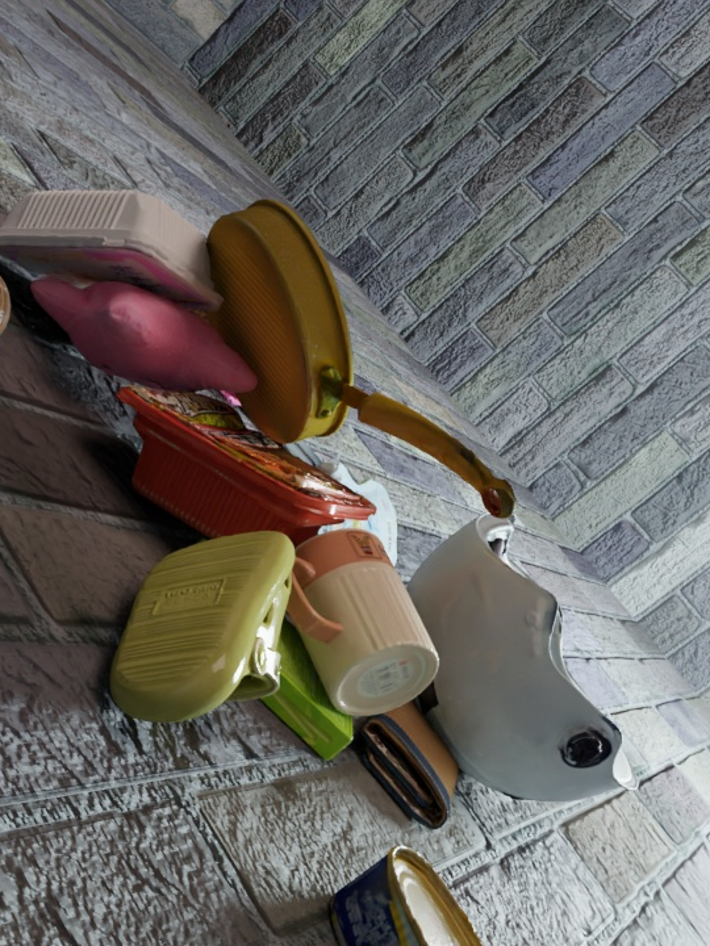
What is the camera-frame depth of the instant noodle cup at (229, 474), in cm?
90.3
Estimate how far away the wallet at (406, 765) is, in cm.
90.6
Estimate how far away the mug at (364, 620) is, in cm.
82.7
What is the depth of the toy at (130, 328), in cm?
98.5
